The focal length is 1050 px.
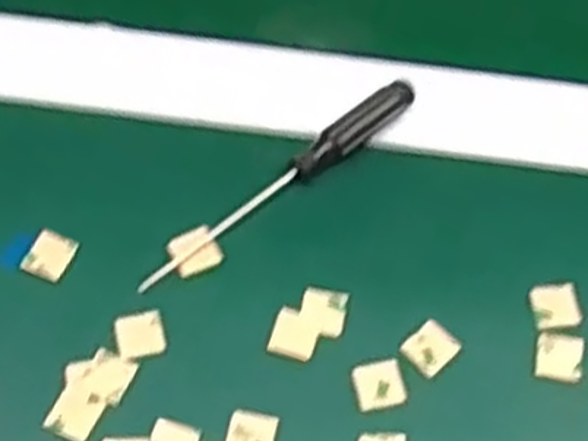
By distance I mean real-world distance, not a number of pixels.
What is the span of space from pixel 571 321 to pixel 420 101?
0.352 ft

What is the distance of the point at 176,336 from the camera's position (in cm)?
37.0

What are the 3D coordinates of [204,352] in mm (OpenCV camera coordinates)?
(-31, 46, 368)

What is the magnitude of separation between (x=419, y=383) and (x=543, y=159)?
0.11 m

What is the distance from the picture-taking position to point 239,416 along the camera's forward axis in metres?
0.35

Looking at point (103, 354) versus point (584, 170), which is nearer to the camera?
point (103, 354)

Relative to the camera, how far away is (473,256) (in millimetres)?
389

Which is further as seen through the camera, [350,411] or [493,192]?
[493,192]

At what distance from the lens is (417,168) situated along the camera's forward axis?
40.7 centimetres

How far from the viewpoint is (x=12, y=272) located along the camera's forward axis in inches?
15.04

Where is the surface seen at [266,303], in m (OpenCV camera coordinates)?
(-0.010, 0.030, 0.377)

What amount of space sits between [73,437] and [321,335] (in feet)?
0.30

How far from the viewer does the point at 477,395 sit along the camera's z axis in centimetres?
36.3

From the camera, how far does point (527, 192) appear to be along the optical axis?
0.41 metres

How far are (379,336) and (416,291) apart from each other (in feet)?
0.07

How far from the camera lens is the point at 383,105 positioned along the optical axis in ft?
1.35

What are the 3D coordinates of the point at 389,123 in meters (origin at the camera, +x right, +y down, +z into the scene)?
(0.038, -0.038, 0.412)

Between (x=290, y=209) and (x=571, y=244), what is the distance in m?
0.11

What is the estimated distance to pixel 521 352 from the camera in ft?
1.22

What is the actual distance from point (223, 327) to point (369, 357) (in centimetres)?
5.3

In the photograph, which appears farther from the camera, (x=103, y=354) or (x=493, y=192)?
(x=493, y=192)
